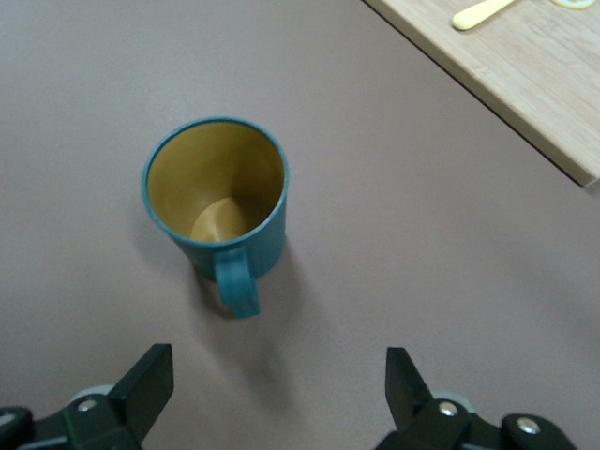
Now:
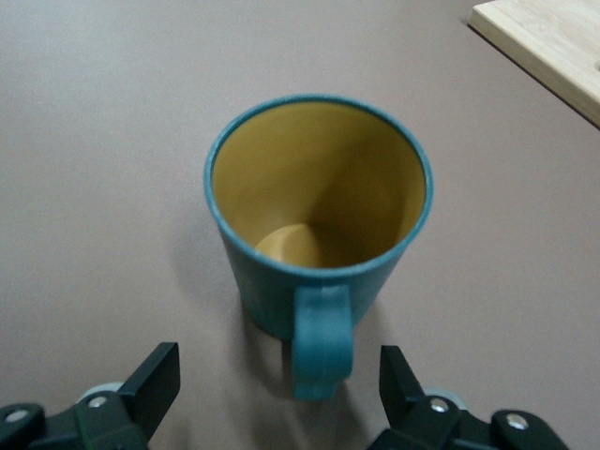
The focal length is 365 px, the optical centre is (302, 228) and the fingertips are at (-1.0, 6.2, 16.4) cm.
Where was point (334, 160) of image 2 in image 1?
[233, 154]
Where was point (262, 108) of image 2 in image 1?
[173, 134]
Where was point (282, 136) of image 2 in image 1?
[192, 147]
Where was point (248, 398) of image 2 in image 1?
[209, 325]
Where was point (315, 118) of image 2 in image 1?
[211, 133]
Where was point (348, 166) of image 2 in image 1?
[244, 156]
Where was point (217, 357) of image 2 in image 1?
[182, 304]
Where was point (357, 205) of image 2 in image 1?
[260, 179]
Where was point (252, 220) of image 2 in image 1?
[186, 207]
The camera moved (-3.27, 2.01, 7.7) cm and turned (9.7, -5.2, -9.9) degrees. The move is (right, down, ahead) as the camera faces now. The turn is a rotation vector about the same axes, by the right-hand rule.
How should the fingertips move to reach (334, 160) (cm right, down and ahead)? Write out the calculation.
Same point in image 1: (233, 154)
Lens distortion: small
Corrected for the turn = (233, 154) rotated by (-9.7, 5.2, 9.9) degrees = (276, 209)
Shift in x = 276 - 334 = -58 px
Pixels from centre = 276 - 302 = -26 px
Depth = (focal length · move right - pixels from centre · move ahead) / shift = (365 · (-3.27) - (-26) · 7.7) / (-58) = (-1193.55 - (-200.2)) / (-58) = -993.35 / (-58) = 17.1 cm
Right of the camera = (x - centre x) · depth / focal length = (334 - 302) · 17.1 / 365 = 1.5 cm
Down from the camera = (y - centre y) · depth / focal length = (160 - 228) · 17.1 / 365 = -3.2 cm
From the fingertips = (right, down, depth) - fingertips = (1.5, -3.2, 17.1) - (-1.0, 6.2, 16.4) = (2.5, -9.4, 0.7) cm
Would the fingertips close on that exact spot? no
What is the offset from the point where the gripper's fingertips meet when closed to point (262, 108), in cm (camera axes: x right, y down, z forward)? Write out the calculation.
Same point in image 1: (173, 134)
Lens distortion: small
Corrected for the turn = (173, 134) rotated by (-9.7, 5.2, 9.9) degrees = (224, 182)
Shift in y = 182 - 108 = 74 px
Pixels from centre = 182 - 228 = -46 px
Depth = (focal length · move down - pixels from centre · move ahead) / shift = (365 · 2.01 - (-46) · 7.7) / 74 = (733.65 - (-354.2)) / 74 = 1087.85 / 74 = 14.7 cm
Right of the camera = (x - centre x) · depth / focal length = (262 - 302) · 14.7 / 365 = -1.6 cm
Down from the camera = (y - centre y) · depth / focal length = (108 - 228) · 14.7 / 365 = -4.8 cm
From the fingertips = (right, down, depth) - fingertips = (-1.6, -4.8, 14.7) - (-1.0, 6.2, 16.4) = (-0.6, -11.0, -1.7) cm
Would the fingertips close on that exact spot? no
